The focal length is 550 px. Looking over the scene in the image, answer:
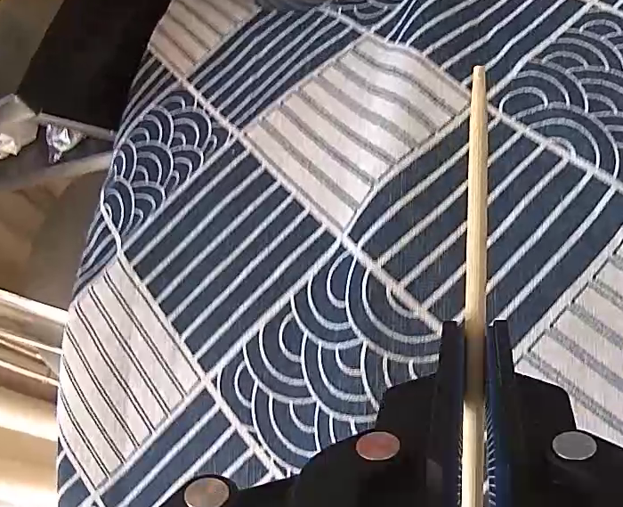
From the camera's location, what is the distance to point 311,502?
0.072 meters

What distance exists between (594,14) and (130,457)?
264 mm

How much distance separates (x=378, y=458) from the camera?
0.080m

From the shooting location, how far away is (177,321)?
0.216 m

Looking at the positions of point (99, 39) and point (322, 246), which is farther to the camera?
point (99, 39)

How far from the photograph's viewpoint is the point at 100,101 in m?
0.291

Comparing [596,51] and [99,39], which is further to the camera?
[99,39]

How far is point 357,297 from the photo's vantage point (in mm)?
186

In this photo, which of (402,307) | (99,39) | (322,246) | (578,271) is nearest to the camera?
(578,271)

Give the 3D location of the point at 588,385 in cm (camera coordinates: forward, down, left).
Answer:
(14.2, 4.0, -7.8)

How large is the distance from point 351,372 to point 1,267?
0.880m

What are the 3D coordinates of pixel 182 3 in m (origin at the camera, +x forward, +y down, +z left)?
(0.311, -0.149, 0.089)

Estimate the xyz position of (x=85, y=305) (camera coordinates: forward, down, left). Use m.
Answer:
(0.235, 0.025, 0.105)

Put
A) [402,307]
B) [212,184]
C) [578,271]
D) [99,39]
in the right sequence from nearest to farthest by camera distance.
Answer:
[578,271] < [402,307] < [212,184] < [99,39]

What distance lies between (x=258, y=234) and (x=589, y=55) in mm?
149

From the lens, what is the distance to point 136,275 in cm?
23.3

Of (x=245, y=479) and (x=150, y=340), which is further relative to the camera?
(x=150, y=340)

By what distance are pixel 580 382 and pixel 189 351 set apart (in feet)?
0.463

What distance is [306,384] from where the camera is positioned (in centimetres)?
18.2

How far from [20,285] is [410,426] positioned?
957 millimetres

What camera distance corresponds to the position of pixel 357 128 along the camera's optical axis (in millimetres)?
215

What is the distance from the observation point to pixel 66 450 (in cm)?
21.4

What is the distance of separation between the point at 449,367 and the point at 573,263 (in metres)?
0.081
